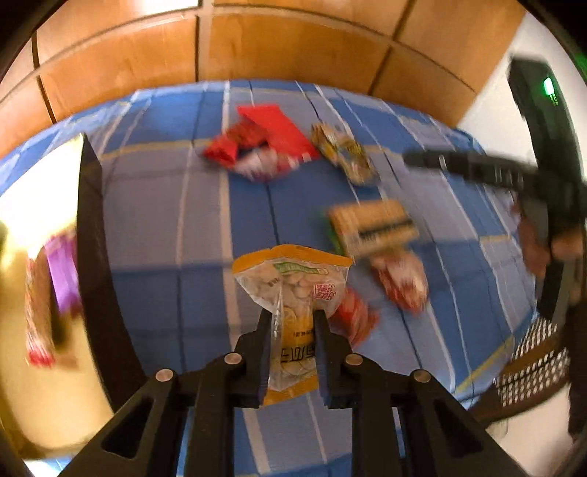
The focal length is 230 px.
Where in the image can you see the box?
(92, 257)

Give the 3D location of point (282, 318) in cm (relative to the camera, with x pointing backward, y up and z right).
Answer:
(-9.5, -2.7, -0.4)

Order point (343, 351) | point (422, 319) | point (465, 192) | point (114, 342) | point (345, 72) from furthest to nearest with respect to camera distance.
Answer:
1. point (345, 72)
2. point (465, 192)
3. point (422, 319)
4. point (114, 342)
5. point (343, 351)

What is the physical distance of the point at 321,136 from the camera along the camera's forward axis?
225 mm

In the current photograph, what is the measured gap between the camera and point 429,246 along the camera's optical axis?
0.220 m

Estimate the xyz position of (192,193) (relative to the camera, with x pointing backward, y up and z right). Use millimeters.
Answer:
(-187, 57, -91)

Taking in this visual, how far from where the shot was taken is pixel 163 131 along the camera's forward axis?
0.217 m

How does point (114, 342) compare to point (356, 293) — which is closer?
point (114, 342)

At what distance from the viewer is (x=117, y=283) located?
13.5 cm

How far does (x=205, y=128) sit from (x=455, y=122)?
29.35 inches

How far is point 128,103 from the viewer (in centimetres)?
23.8

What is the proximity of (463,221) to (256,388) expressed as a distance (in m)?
0.351

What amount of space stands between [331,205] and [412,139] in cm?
28.3

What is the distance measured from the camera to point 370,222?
19.3cm

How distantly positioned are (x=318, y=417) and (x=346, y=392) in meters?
0.088

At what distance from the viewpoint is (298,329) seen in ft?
0.314

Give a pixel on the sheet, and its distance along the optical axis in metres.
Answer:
[165, 239], 0.161 metres

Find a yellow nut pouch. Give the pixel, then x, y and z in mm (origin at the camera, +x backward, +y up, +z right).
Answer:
(294, 294), at (-99, -17, 1)

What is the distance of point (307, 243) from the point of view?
189mm

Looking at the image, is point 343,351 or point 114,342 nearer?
point 343,351
